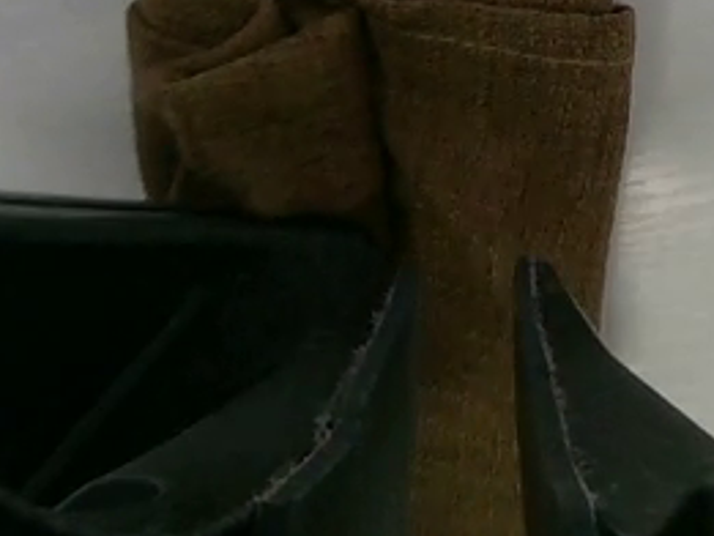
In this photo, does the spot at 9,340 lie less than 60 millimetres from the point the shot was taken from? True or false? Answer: False.
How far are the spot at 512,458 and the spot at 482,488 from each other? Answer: 8 millimetres.
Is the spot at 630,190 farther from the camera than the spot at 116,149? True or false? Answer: False.
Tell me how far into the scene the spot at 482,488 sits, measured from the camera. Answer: 202 millimetres.
